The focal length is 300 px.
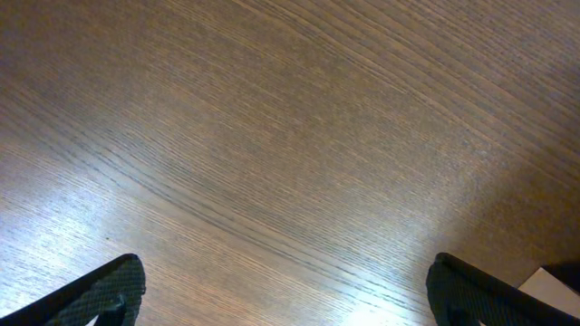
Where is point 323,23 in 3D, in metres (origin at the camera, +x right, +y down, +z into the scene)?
(0.023, -0.098, 0.205)

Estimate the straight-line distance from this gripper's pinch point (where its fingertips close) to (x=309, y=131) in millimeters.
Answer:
143

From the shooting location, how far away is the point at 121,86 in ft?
0.730

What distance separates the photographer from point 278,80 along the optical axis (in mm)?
216

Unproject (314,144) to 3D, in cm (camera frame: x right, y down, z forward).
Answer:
(1.8, -1.5, 22.7)

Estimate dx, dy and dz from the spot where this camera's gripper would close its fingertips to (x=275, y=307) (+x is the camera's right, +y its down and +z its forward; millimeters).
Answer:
(-13, 97, 171)

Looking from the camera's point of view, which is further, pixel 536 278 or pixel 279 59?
pixel 536 278

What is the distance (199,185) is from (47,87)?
0.138m

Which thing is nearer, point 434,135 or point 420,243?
point 434,135

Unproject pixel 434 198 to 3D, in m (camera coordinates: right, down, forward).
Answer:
(0.114, 0.028, 0.234)

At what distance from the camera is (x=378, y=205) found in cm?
23.7

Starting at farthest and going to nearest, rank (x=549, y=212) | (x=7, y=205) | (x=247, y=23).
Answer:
(x=7, y=205), (x=549, y=212), (x=247, y=23)

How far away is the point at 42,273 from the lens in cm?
26.9

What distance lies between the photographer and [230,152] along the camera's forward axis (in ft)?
0.761

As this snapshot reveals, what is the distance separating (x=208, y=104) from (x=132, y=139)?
0.069 m

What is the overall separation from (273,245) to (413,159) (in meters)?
0.134

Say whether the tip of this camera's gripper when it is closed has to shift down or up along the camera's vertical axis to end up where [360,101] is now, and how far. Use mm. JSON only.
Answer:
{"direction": "up", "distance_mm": 79}

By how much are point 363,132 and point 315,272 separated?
0.416ft

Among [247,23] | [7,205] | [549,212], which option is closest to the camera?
[247,23]

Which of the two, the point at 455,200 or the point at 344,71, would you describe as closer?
the point at 344,71

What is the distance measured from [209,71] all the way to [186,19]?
1.54 inches

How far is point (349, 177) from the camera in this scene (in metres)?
0.233

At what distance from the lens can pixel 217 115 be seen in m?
0.225

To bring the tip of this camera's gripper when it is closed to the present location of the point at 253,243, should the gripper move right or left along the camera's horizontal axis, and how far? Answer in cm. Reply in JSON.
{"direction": "left", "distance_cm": 3.2}

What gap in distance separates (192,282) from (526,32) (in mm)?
326

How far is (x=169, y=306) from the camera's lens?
27.2cm

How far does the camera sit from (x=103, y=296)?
0.075 m
